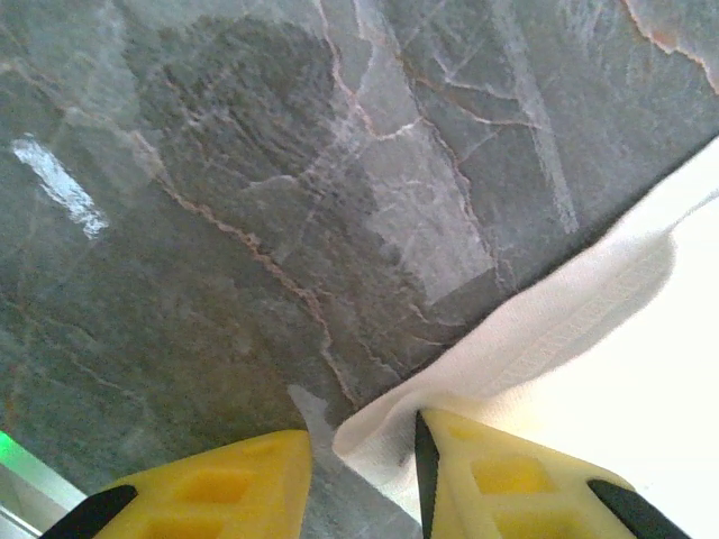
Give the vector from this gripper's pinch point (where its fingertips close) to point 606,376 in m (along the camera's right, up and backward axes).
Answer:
(0.056, 0.011, -0.006)

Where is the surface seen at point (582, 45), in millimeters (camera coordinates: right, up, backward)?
(40, 40, -77)

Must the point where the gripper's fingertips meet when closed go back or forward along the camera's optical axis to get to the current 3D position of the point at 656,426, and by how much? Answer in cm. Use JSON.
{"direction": "forward", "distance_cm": 1.8}

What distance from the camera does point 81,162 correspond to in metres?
0.066

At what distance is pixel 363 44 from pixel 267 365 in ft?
0.193

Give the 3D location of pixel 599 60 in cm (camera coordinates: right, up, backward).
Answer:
(4.4, 3.8, -7.9)

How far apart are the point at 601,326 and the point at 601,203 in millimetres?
26

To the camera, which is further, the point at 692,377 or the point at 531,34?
the point at 692,377

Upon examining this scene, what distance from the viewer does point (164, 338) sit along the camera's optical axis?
0.078m

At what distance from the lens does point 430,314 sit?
8.9cm

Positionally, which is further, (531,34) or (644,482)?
(644,482)

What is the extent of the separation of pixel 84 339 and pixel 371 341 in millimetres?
51

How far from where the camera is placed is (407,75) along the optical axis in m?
0.072

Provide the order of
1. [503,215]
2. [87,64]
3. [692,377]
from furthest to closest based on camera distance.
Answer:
[692,377] → [503,215] → [87,64]

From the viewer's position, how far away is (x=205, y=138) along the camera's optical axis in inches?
2.70

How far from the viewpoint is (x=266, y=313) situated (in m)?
0.081

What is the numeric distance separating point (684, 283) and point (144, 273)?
4.31 inches

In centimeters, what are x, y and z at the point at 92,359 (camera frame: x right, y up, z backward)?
(-4.6, -1.6, -7.6)

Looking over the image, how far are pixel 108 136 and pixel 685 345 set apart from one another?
0.413 feet

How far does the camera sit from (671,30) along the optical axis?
8.0cm

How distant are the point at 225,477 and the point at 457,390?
0.049m

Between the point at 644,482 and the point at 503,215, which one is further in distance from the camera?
the point at 644,482

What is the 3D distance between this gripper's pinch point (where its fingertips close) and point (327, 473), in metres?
0.013

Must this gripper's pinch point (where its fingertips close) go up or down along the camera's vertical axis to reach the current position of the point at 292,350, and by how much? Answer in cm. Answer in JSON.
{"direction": "up", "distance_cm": 1.9}

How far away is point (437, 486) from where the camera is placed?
2.78 inches

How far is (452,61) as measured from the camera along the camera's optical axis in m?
0.073

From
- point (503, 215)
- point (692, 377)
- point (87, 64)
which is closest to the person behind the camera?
point (87, 64)
